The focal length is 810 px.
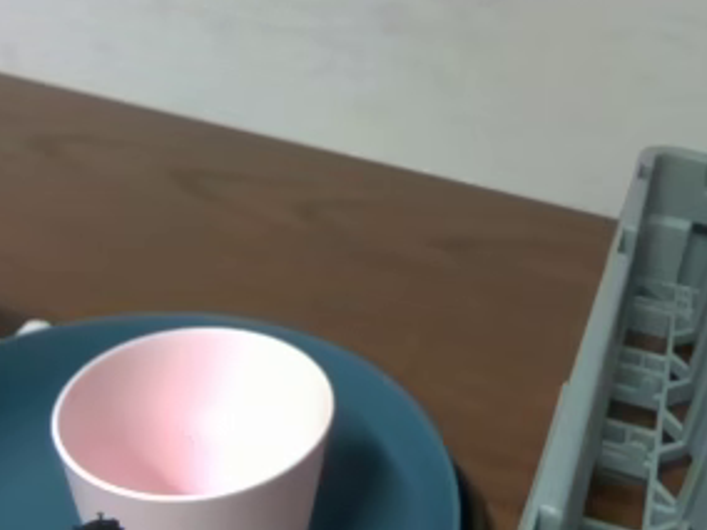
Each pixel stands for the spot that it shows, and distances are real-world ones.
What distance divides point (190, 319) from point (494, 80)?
331mm

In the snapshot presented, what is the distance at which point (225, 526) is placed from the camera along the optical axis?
8.75 inches

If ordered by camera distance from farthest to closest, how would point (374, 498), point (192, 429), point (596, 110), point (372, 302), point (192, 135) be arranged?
point (192, 135)
point (596, 110)
point (372, 302)
point (374, 498)
point (192, 429)

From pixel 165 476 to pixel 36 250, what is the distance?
255mm

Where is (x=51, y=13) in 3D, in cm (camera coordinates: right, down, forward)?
(-23.5, -20.0, 71.0)

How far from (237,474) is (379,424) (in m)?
0.061

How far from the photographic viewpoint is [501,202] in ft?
1.980

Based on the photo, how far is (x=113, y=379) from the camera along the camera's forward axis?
262 mm

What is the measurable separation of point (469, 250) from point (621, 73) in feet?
0.548

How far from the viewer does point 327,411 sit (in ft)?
0.808

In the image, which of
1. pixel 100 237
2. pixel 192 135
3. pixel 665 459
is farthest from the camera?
pixel 192 135

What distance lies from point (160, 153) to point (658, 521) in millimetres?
452

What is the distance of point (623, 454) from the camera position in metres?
0.339

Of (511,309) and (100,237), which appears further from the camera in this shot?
(100,237)

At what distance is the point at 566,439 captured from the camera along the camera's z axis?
0.724 feet

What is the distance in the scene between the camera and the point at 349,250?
521mm

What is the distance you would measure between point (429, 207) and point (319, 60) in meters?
0.146

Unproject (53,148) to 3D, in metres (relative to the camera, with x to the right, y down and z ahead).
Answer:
(-0.206, -0.082, 0.624)

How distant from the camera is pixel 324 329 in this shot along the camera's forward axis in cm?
44.3

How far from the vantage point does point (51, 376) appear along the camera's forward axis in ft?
1.101

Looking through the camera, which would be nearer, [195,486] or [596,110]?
[195,486]

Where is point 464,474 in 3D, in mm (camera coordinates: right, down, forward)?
(49, 92, 349)

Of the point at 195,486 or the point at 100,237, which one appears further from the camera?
the point at 100,237
